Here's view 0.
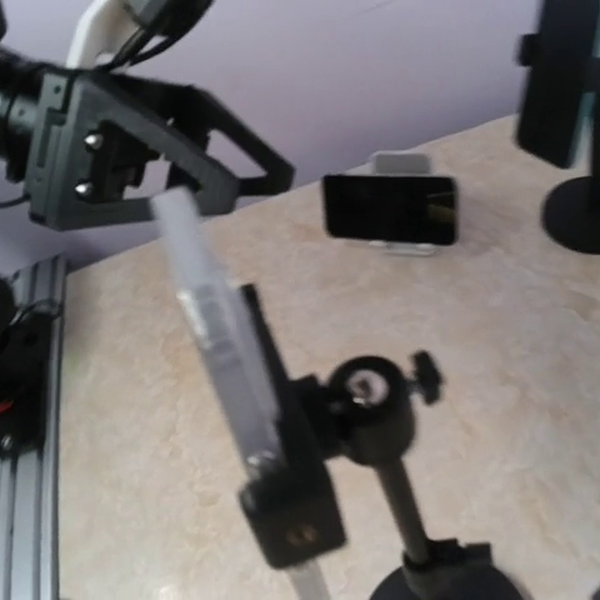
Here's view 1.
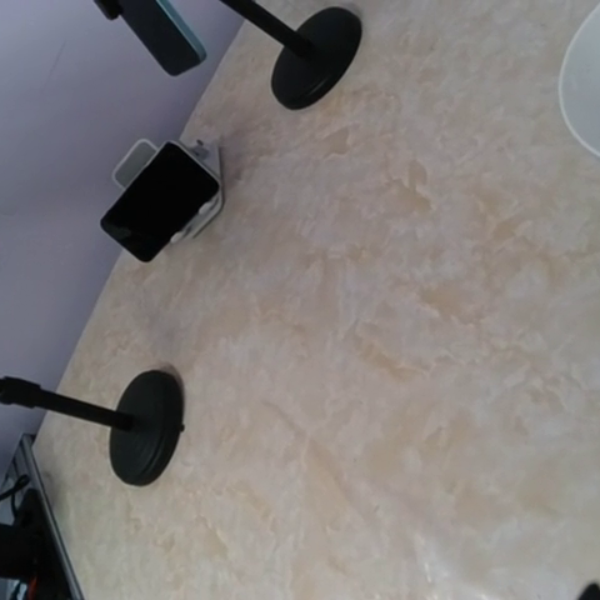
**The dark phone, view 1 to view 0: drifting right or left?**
Right.

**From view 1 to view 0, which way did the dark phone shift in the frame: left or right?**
Right.

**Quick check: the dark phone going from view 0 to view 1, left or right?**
Left.

